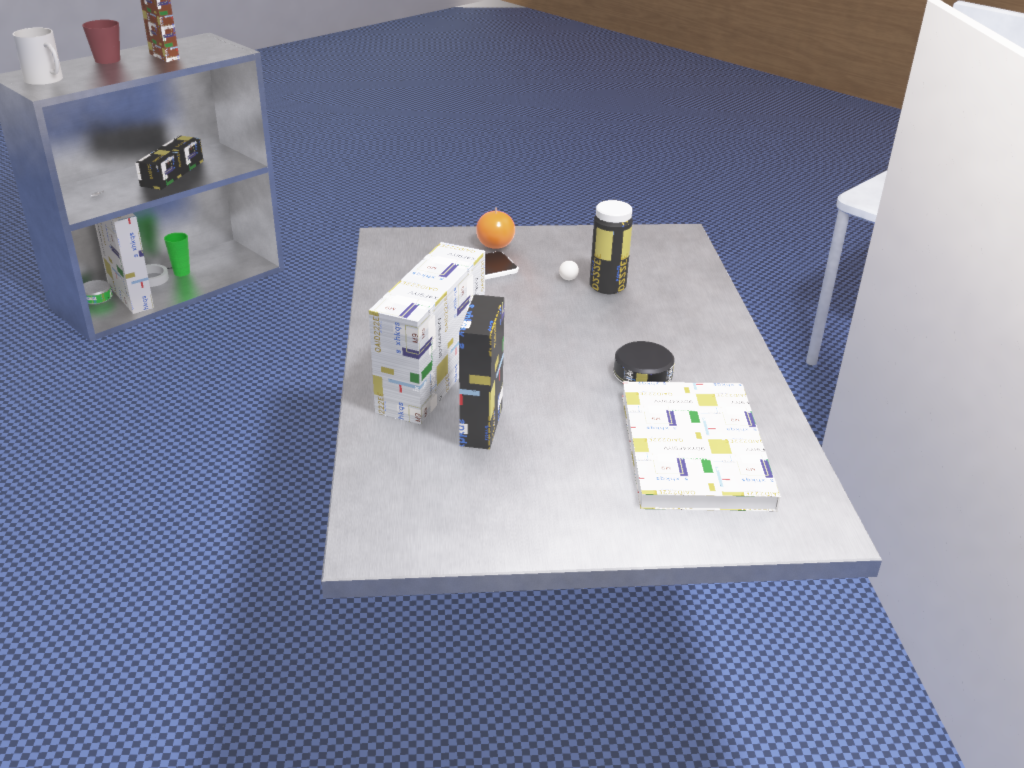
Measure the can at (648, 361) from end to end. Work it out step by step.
Physical span ≈ 8.5 cm
Edges: (614, 363), (674, 360)
Span in the image = sqrt((674 - 614)^2 + (363 - 360)^2) = 60 px
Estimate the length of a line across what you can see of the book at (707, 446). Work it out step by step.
Physical span ≈ 16.9 cm
Edges: (630, 446), (762, 446)
Span in the image = 762 - 630 = 132 px
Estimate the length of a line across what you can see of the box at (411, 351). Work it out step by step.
Physical span ≈ 26.0 cm
Edges: (391, 416), (445, 243)
Span in the image = sqrt((445 - 391)^2 + (416 - 243)^2) = 181 px
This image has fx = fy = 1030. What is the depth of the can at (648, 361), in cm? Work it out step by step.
Distance from the camera = focal length * physical span / span in the image = 1030 * 8.5 / 60 = 145.9 cm
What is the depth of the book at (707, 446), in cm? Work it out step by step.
Distance from the camera = focal length * physical span / span in the image = 1030 * 16.9 / 132 = 131.9 cm
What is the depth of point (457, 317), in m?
1.408
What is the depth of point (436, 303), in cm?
132.7
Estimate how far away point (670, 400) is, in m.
1.392
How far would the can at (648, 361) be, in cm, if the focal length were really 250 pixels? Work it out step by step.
Distance from the camera = focal length * physical span / span in the image = 250 * 8.5 / 60 = 35.4 cm
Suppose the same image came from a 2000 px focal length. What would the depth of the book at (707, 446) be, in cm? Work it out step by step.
Distance from the camera = focal length * physical span / span in the image = 2000 * 16.9 / 132 = 256.1 cm
